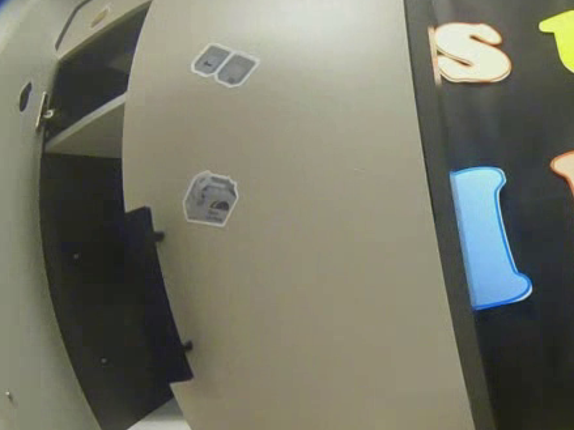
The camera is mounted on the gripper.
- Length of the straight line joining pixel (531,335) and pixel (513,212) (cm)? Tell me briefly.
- 28.4 cm or so.
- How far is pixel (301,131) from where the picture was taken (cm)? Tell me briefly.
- It's about 32.6 cm away.
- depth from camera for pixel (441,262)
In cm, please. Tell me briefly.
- I'd say 28.7 cm.
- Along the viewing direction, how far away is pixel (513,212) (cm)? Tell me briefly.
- Estimated at 73.2 cm.
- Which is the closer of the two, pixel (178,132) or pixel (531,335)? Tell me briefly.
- That would be pixel (178,132).
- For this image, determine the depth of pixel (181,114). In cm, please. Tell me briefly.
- I'd say 36.4 cm.
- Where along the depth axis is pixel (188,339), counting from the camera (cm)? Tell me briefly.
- 35.5 cm.
